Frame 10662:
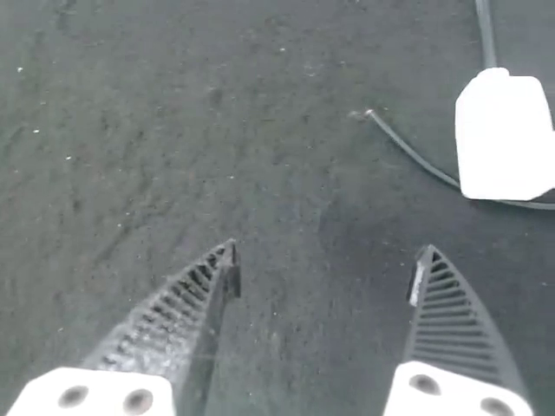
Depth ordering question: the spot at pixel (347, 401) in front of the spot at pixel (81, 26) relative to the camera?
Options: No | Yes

Yes

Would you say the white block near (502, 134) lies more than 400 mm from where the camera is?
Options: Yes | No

No

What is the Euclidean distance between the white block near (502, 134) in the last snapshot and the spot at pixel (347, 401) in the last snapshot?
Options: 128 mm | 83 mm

128 mm

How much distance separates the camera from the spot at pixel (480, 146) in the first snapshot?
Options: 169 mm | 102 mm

169 mm

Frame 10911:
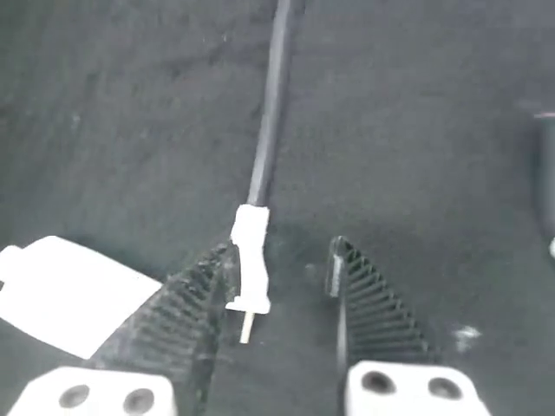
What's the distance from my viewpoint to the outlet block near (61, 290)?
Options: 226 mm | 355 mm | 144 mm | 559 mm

144 mm

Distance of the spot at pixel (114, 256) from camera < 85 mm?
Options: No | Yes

No

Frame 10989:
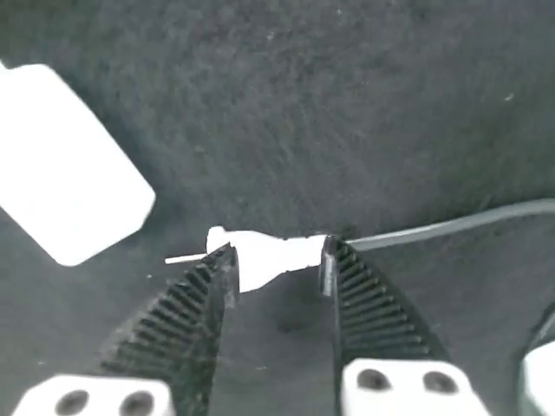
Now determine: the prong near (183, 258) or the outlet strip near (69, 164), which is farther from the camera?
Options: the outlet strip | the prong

the prong

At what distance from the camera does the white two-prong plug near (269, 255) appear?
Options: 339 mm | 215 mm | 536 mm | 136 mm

136 mm

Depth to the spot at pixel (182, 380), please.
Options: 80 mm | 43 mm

80 mm

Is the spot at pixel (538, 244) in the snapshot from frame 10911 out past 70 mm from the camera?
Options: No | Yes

Yes

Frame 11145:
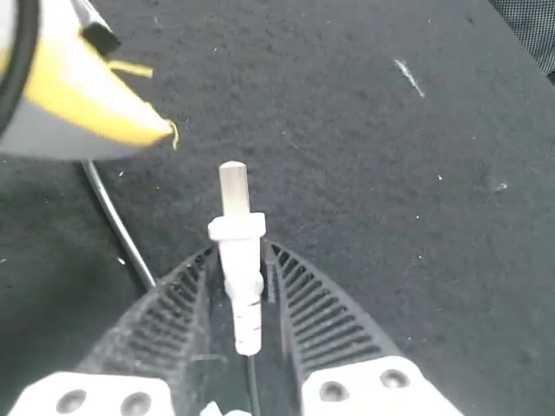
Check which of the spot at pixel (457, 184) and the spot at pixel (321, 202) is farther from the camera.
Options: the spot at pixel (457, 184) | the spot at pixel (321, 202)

the spot at pixel (457, 184)

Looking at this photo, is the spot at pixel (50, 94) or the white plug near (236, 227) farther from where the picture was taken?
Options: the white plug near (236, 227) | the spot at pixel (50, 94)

the white plug near (236, 227)

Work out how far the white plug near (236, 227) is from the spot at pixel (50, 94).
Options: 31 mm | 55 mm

55 mm

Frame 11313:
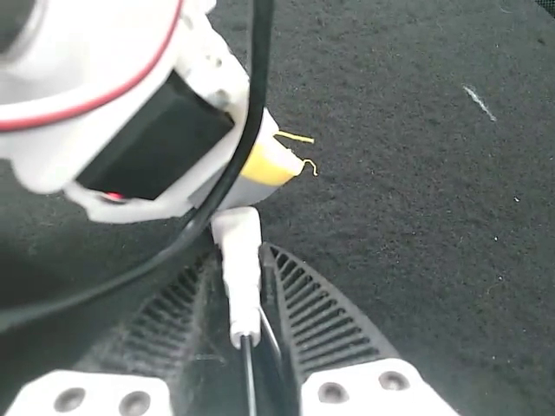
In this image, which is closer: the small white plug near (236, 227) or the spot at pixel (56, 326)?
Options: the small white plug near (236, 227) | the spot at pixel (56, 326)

the small white plug near (236, 227)

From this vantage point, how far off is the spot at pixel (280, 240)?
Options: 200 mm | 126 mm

200 mm

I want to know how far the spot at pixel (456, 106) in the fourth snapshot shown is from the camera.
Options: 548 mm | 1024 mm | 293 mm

293 mm

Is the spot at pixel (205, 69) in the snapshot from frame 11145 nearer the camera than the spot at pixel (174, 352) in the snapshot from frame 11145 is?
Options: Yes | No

No

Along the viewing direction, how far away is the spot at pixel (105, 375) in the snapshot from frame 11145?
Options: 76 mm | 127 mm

76 mm

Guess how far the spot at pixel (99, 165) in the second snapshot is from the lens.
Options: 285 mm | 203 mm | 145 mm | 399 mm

145 mm

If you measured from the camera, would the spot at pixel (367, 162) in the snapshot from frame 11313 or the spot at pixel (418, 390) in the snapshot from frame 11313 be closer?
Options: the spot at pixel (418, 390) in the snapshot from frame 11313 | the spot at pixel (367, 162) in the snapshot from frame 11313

the spot at pixel (418, 390) in the snapshot from frame 11313

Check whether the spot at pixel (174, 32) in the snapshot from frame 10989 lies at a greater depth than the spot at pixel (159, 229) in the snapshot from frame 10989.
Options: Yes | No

No

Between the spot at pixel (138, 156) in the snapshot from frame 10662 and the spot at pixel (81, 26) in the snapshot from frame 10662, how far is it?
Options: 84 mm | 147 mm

84 mm

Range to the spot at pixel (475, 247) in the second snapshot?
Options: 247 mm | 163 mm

163 mm

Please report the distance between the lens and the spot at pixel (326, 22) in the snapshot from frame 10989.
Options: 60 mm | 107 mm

107 mm

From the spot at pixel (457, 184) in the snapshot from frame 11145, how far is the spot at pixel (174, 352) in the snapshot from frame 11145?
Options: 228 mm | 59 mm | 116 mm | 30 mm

228 mm

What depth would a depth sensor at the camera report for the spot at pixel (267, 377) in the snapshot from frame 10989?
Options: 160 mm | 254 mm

160 mm

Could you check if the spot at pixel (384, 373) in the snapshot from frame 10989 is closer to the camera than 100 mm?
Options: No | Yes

Yes

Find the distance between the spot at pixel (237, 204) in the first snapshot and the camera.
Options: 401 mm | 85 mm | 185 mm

185 mm

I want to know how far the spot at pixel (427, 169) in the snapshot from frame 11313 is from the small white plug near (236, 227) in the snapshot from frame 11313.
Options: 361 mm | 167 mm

167 mm

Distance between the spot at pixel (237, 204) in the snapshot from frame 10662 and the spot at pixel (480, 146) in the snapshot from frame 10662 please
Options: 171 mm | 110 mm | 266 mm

110 mm

